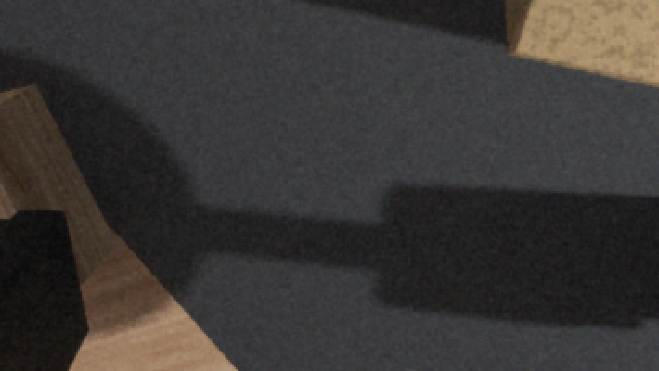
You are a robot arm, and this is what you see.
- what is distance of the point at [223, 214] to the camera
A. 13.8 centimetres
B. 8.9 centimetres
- A.
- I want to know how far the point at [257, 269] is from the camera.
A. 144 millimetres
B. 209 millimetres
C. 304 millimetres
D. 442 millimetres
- A.
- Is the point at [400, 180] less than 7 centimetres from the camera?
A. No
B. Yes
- A.
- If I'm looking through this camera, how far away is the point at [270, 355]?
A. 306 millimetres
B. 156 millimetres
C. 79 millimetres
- B.
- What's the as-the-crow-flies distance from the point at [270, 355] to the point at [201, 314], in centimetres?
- 1.9 centimetres
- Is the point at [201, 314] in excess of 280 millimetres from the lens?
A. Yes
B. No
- B.
